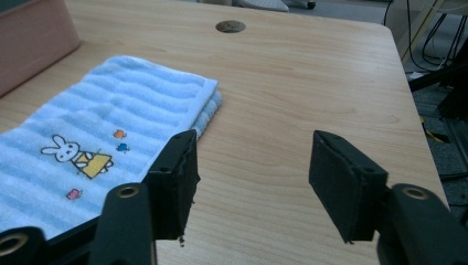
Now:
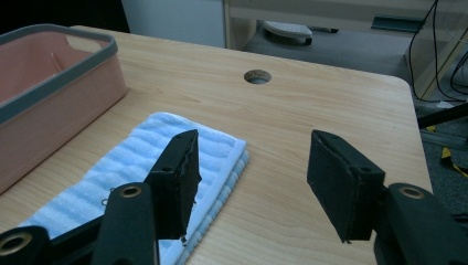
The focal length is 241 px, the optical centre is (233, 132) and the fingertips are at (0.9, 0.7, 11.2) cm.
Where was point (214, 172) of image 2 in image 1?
[180, 114]
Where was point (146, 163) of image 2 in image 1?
[98, 107]
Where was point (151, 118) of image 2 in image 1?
[107, 62]
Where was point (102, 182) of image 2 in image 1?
[40, 128]
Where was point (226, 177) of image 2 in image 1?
[195, 117]
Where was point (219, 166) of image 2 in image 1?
[186, 106]
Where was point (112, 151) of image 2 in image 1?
[56, 97]
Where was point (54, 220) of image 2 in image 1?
out of view
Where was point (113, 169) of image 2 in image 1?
[56, 115]
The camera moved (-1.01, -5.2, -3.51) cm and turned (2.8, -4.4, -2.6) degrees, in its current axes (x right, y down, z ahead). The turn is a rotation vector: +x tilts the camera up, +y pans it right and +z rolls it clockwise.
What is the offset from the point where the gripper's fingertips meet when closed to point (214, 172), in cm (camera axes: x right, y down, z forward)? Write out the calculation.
Match in image 1: (180, 114)
Lens distortion: small
Corrected for the turn = (180, 114) rotated by (-2.8, 4.4, 2.6) degrees = (200, 124)
Disparity in y = 124 - 172 = -48 px
Pixels from centre = 124 - 132 = -8 px
Depth = (focal length · move down - pixels from centre · move ahead) / disparity = (241 · (-5.2) - (-8) · (-3.51)) / (-48) = (-1253.2 - 28.08) / (-48) = -1281.28 / (-48) = 26.7 cm
Right of the camera = (x - centre x) · depth / focal length = (214 - 233) · 26.7 / 241 = -2.1 cm
Down from the camera = (y - centre y) · depth / focal length = (172 - 132) · 26.7 / 241 = 4.4 cm
Offset = (right, down, depth) - fingertips = (-2.1, 4.4, 26.7) - (0.9, 0.7, 11.2) = (-3.0, 3.7, 15.5) cm
Would closing now pinch that exact spot? no
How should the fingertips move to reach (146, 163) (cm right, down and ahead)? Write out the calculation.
Match in image 1: (98, 107)
Lens distortion: small
Corrected for the turn = (98, 107) rotated by (-2.8, 4.4, 2.6) degrees = (123, 114)
Disparity in y = 114 - 163 = -49 px
Pixels from centre = 114 - 132 = -18 px
Depth = (focal length · move down - pixels from centre · move ahead) / disparity = (241 · (-5.2) - (-18) · (-3.51)) / (-49) = (-1253.2 - 63.18) / (-49) = -1316.38 / (-49) = 26.9 cm
Right of the camera = (x - centre x) · depth / focal length = (146 - 233) · 26.9 / 241 = -9.7 cm
Down from the camera = (y - centre y) · depth / focal length = (163 - 132) · 26.9 / 241 = 3.5 cm
Offset = (right, down, depth) - fingertips = (-9.7, 3.5, 26.9) - (0.9, 0.7, 11.2) = (-10.6, 2.8, 15.7) cm
Would closing now pinch that exact spot? no
